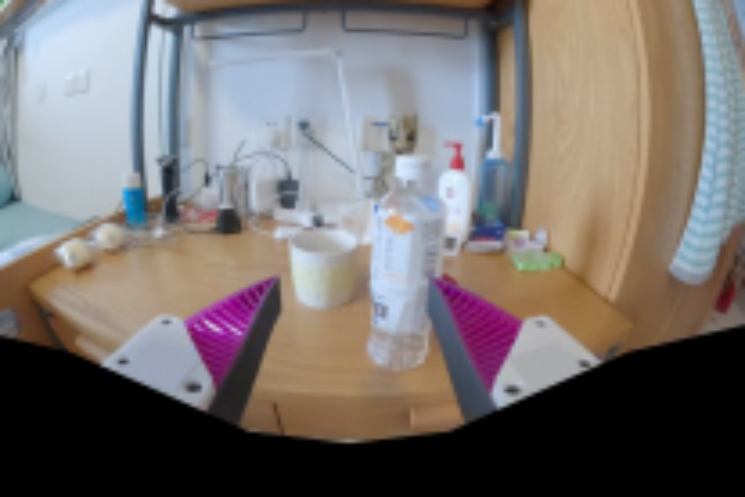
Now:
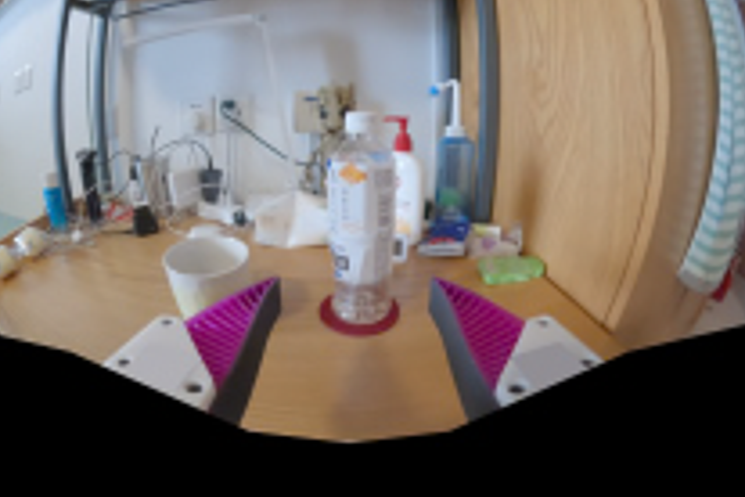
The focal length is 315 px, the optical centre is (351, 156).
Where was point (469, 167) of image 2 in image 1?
[505, 184]
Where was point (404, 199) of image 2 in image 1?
[457, 207]
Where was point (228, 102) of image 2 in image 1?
[303, 122]
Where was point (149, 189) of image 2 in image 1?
[232, 194]
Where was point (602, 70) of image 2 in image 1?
[605, 112]
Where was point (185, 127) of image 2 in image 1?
[261, 142]
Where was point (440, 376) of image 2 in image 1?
hidden
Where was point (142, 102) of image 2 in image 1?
[218, 117]
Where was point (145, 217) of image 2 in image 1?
[230, 219]
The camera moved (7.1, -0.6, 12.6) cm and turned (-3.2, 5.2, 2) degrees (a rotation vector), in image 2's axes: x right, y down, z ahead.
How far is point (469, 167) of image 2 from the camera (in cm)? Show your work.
Same point in image 1: (505, 184)
Lens distortion: too large to triangulate
Depth: about 53.6 cm
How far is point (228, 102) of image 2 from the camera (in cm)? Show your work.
Same point in image 1: (303, 122)
Lens distortion: too large to triangulate
Depth: about 62.7 cm
